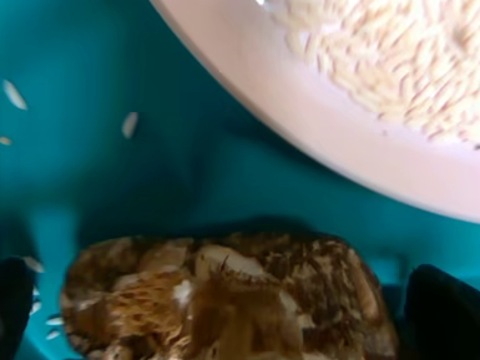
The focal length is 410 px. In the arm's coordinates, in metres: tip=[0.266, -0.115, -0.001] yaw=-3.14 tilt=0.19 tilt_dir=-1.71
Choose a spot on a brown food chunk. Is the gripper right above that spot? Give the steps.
Brown food chunk: pixel (218, 295)
Going straight down, the gripper lands at: (216, 281)
Error right in the image ≈ 0.000 m
Error up in the image ≈ 0.006 m (as if seen from straight overhead; perspective puts the point's pixel below the landing spot)
Image right, in the arm's axes = (cos(yaw), sin(yaw)) = (cos(-3.14), sin(-3.14)) = (-1.000, -0.002)
Image up, in the arm's axes = (-sin(yaw), cos(yaw)) = (0.002, -1.000)
Move = error right × image right + error up × image up = 0.000 × (-1.000, -0.002) + 0.006 × (0.002, -1.000) = (0.000, -0.006) m
New position = tip + move = (0.266, -0.115) + (0.000, -0.006) = (0.266, -0.121) m
Distance to move = √(0.000² + (-0.006)²) = 0.006 m
Lined up (within 0.02 m)? 0.006 < 0.02, so yes
